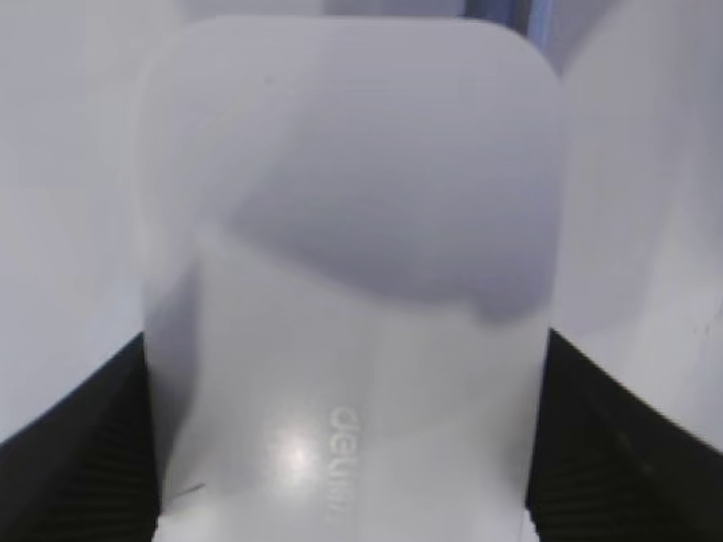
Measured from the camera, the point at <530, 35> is 5.9 inches away.
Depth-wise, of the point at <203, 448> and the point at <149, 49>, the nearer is the point at <203, 448>.
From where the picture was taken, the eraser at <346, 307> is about 3.8 inches away.
